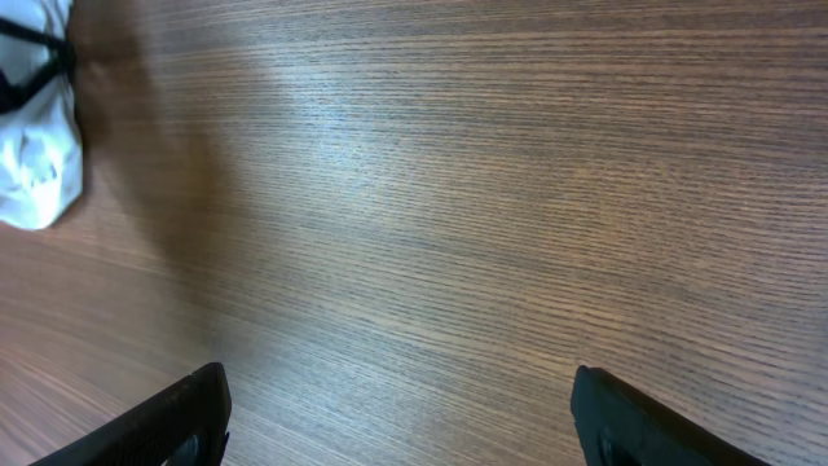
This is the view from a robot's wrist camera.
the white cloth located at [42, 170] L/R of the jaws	left
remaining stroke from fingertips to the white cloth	233 mm
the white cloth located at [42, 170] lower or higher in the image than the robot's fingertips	higher
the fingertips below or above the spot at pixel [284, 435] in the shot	above
